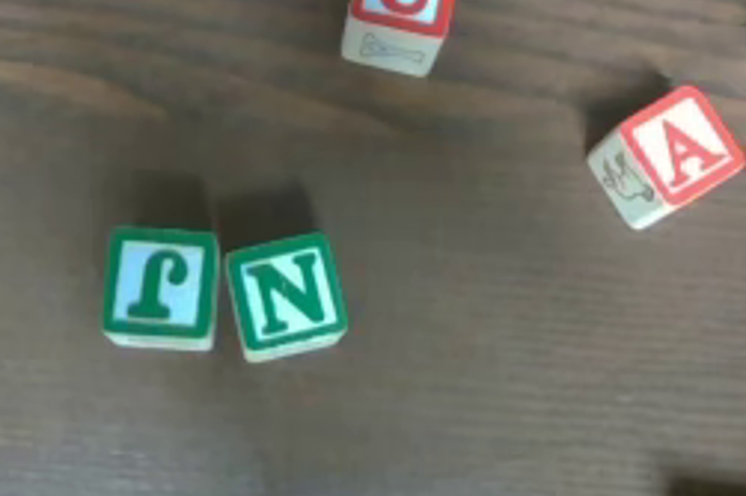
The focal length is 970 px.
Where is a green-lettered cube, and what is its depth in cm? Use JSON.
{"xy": [161, 259], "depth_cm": 26.8}
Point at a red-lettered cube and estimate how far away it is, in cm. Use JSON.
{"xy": [664, 158], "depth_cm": 28.5}
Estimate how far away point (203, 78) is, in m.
0.312
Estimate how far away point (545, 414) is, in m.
0.296
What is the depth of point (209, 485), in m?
0.284
